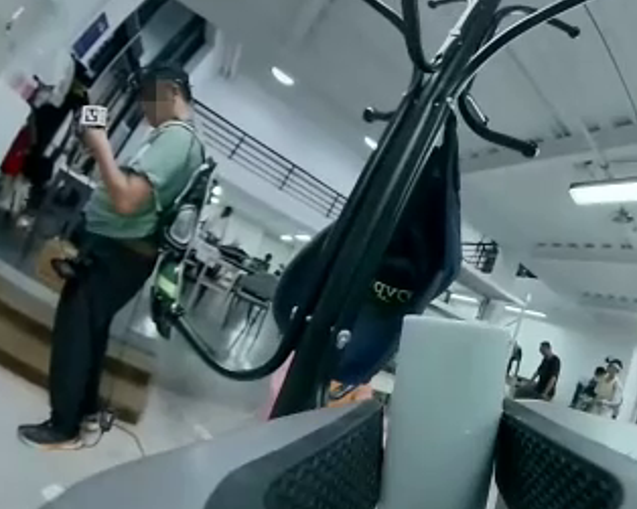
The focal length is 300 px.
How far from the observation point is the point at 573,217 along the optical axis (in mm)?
2484

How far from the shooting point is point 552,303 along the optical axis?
393.2cm

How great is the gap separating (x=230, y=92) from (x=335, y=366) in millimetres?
8431

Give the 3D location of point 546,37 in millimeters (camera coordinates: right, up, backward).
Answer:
(1193, 1304, -1192)

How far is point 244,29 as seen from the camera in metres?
2.476

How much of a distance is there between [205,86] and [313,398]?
8.490 meters

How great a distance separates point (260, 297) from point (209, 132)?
5.112 meters

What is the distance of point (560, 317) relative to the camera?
3.832 m

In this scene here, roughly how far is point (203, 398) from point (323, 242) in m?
2.567

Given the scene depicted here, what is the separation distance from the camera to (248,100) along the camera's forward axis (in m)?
7.450

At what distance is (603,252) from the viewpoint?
2.554 m

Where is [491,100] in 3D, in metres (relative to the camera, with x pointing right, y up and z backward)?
(1.231, 1.208, -1.904)

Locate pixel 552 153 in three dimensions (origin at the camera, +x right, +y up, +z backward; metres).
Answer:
(1.712, 0.805, -1.778)

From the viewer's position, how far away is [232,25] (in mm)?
2463

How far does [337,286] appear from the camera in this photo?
10.08 inches

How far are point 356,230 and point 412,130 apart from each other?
0.112 metres

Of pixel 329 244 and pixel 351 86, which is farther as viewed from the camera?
pixel 351 86

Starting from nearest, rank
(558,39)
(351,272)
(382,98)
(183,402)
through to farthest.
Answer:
1. (351,272)
2. (558,39)
3. (183,402)
4. (382,98)

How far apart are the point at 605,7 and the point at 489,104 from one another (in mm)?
1154

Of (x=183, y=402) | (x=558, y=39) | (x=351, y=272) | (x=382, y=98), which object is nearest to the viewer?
(x=351, y=272)

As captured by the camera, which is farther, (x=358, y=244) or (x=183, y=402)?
(x=183, y=402)

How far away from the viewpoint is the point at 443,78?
0.886 ft
